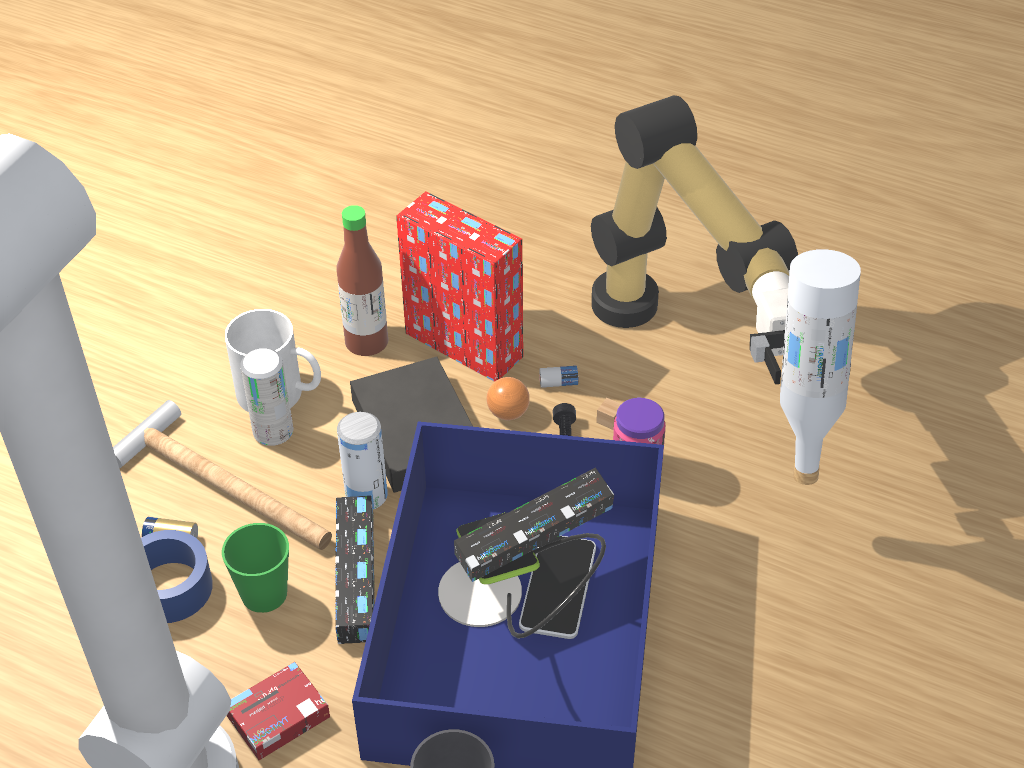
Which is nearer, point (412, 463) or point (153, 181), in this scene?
point (412, 463)

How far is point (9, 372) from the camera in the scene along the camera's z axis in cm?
128.6

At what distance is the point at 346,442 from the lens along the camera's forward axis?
6.487 ft

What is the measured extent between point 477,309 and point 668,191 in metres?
0.487

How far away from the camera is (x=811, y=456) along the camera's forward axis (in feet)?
6.379

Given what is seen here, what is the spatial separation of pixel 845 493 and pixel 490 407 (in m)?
0.466

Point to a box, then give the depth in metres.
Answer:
(533, 524), 1.908 metres

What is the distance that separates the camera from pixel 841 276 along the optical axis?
5.858 feet

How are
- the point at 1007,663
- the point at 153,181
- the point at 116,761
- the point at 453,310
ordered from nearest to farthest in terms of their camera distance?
the point at 116,761
the point at 1007,663
the point at 453,310
the point at 153,181

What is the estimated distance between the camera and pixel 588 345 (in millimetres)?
2268

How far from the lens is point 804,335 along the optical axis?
5.958 feet

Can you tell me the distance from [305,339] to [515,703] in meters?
0.656

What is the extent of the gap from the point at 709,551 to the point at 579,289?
491 millimetres

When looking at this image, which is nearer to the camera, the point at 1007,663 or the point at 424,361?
the point at 1007,663

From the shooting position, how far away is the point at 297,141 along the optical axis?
258.2 cm

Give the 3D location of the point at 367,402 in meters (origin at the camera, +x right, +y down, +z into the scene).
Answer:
(-0.188, 0.024, 2.145)

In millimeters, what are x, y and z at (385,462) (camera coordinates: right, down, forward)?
(-160, 99, 2084)

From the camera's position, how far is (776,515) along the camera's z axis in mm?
2060
